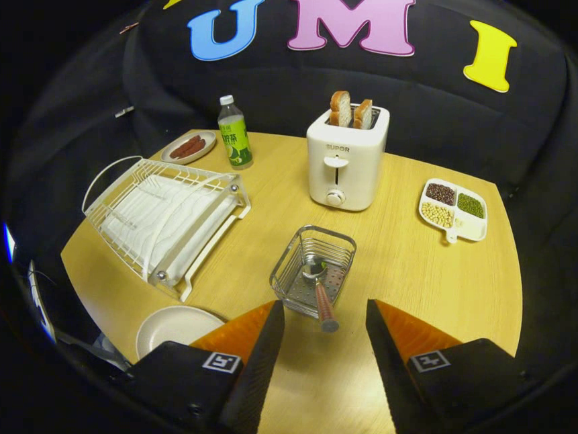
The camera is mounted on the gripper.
Looking through the camera, the wooden table at 431,283 is about 25.9 centimeters away.
In this image, the depth of the basket at 291,271 is roughly 29.9 centimeters.
The basket at 291,271 and the wooden table at 431,283 sit about 20.8 centimeters from each other.
The camera sees pixel 468,261 at a depth of 26.7 centimeters.
The z-distance from the camera to pixel 340,62 is 44.2 centimeters.
